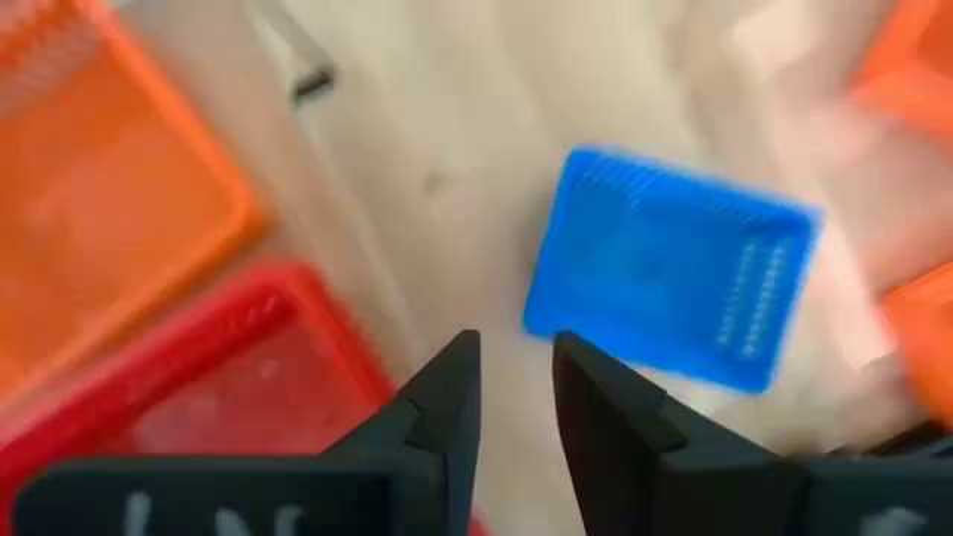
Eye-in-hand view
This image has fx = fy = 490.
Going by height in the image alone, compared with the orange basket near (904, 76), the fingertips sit lower.
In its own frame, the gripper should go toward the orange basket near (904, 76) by 26.6 cm to the right and 6.2 cm up.
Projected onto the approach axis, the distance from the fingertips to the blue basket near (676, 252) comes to 21.9 cm.
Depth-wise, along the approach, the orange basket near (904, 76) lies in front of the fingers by 24.0 cm.
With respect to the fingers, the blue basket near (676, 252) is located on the right.
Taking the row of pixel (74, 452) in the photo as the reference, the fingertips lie above it.
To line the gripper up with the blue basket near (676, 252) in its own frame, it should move 12.6 cm to the right and 5.1 cm down.
